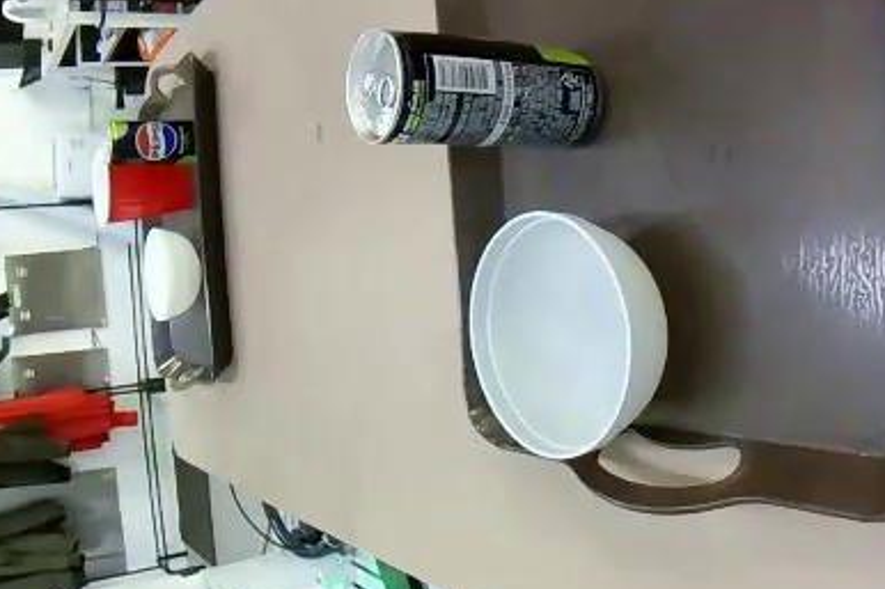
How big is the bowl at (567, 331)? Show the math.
Physical size ≈ 11.3 cm
Edges: (568, 216), (568, 459)
Size in the image = 459 - 216 = 243 px
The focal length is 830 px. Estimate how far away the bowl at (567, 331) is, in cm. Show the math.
Distance from the camera = focal length * physical size / size in the image = 830 * 11.3 / 243 = 38.6 cm
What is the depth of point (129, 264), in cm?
432.2
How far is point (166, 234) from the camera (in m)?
0.92
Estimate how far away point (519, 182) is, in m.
0.45
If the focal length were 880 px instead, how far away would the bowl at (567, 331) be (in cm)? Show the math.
Distance from the camera = focal length * physical size / size in the image = 880 * 11.3 / 243 = 40.9 cm
